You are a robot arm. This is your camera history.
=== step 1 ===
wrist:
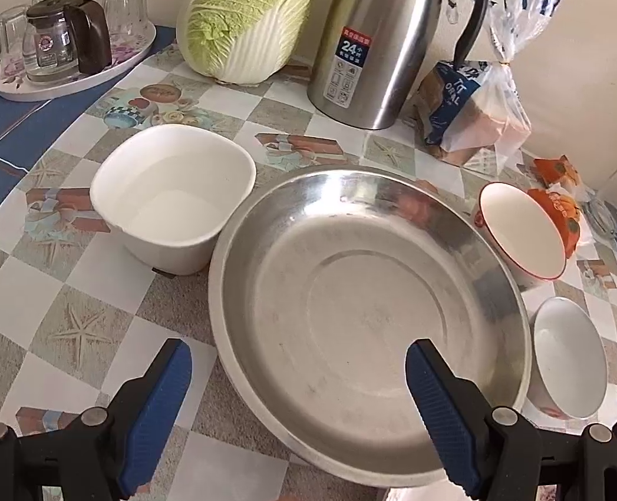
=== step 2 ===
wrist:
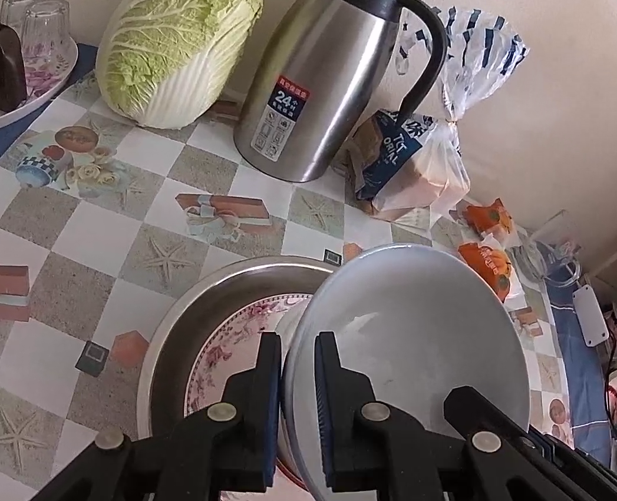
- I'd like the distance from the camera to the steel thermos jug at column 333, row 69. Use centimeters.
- Looks like 31.2 centimetres.
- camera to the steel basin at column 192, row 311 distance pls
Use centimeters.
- Around 21.7 centimetres.
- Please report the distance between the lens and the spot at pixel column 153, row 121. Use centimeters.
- 33.9 centimetres from the camera.
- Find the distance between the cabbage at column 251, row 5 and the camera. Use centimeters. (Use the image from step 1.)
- 30.5 centimetres.
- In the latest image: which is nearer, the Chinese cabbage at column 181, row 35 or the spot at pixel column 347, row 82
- The Chinese cabbage at column 181, row 35, it seems.
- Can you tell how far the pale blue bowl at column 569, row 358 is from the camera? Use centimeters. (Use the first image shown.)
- It's 27.3 centimetres away.
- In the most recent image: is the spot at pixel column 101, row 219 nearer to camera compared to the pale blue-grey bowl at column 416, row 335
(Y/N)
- N
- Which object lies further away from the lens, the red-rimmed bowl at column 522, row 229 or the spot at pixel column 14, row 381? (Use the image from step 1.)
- Probably the red-rimmed bowl at column 522, row 229.
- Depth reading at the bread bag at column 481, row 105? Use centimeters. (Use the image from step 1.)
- Close to 34.4 centimetres.
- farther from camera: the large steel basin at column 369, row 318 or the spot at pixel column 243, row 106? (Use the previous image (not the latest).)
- The spot at pixel column 243, row 106 is the more distant one.
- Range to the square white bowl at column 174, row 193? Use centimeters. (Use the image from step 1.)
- About 29.9 centimetres.
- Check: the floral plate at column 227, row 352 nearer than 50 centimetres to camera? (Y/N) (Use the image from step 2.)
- Y
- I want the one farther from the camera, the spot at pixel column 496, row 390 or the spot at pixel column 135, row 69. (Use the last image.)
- It would be the spot at pixel column 135, row 69.
